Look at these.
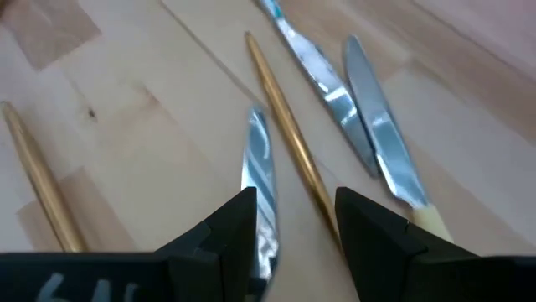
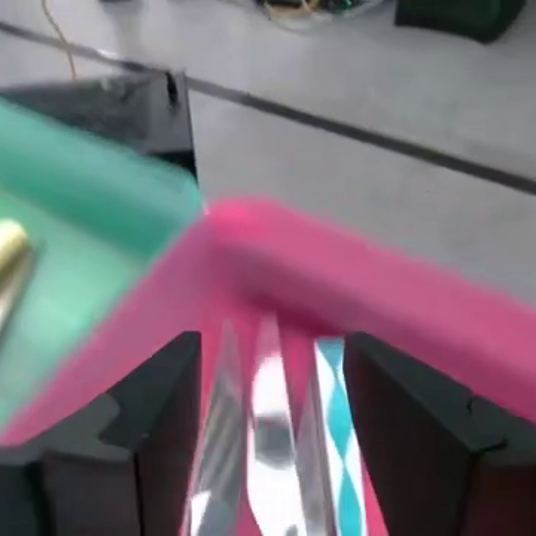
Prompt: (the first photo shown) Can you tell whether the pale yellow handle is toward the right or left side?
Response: Right.

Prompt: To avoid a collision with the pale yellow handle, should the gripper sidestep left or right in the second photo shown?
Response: Right.

